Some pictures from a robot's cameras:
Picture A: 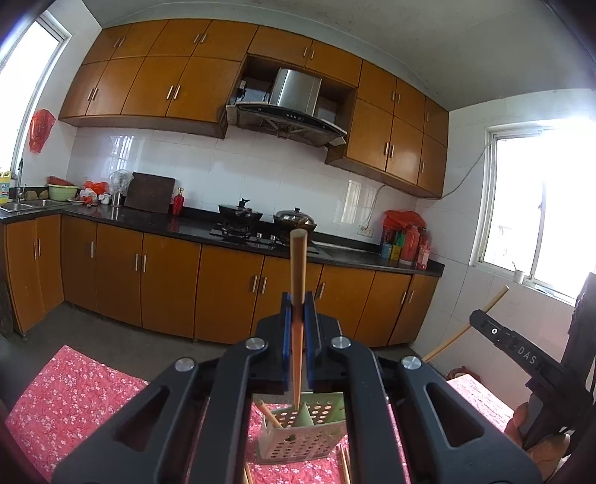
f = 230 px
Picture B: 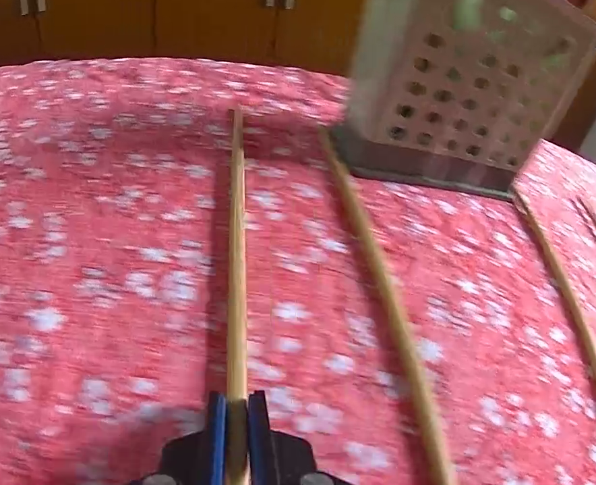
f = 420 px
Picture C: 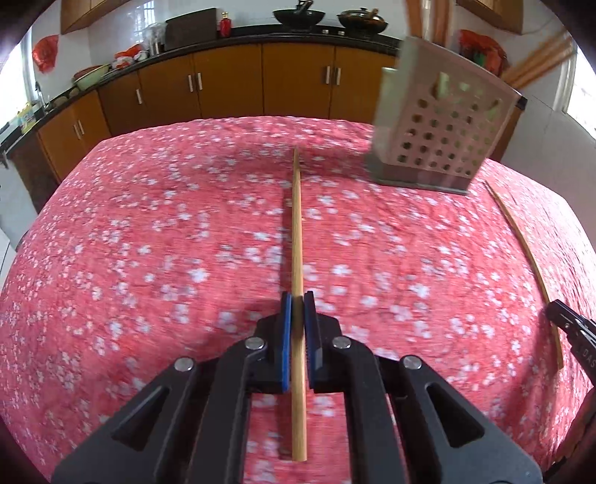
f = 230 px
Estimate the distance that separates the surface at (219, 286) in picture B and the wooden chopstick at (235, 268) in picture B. 0.01 m
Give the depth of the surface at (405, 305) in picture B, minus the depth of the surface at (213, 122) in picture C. -0.12 m
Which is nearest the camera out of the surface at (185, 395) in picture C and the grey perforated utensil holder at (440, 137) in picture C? the surface at (185, 395) in picture C
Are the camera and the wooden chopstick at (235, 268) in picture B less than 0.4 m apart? yep
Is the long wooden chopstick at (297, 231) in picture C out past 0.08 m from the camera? yep
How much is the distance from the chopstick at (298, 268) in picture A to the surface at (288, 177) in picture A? 1.85 m
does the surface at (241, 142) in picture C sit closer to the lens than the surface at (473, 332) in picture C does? nope
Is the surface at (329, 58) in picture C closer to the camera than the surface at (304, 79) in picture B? nope
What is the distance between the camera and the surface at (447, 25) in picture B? 0.17 m
